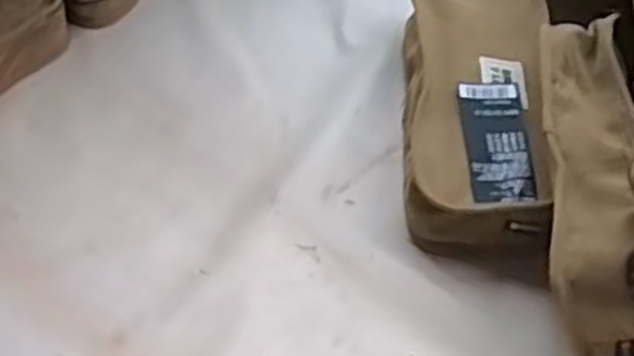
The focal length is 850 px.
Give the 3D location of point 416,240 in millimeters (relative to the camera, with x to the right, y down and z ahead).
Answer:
(56, 35, 480)

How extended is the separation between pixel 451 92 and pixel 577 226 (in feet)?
0.43

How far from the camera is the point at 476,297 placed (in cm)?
46.3

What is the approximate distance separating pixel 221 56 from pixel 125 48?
0.221ft

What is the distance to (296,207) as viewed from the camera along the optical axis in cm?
50.2

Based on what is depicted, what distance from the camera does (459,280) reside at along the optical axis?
0.47m

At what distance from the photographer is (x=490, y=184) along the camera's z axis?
45.2 cm

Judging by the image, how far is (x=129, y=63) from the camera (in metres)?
0.58

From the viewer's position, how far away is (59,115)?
1.834ft

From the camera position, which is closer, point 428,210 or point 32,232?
point 428,210

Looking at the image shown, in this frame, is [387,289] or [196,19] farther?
[196,19]

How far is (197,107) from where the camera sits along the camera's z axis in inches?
21.71

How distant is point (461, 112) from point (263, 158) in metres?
0.13

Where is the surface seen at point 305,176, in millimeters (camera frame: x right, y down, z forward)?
(-7, -1, 515)

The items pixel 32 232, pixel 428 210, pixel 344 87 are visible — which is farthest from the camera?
pixel 344 87

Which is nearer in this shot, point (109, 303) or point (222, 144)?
point (109, 303)

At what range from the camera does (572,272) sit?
0.38 meters

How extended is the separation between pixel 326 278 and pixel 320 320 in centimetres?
2.6

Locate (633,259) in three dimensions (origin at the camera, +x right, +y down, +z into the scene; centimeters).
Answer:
(14.2, 3.7, 37.7)

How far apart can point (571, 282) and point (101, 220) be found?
27.6 cm

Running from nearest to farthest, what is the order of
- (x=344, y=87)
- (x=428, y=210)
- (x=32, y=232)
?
(x=428, y=210), (x=32, y=232), (x=344, y=87)

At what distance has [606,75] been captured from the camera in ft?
1.50

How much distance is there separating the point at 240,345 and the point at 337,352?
5.1 cm
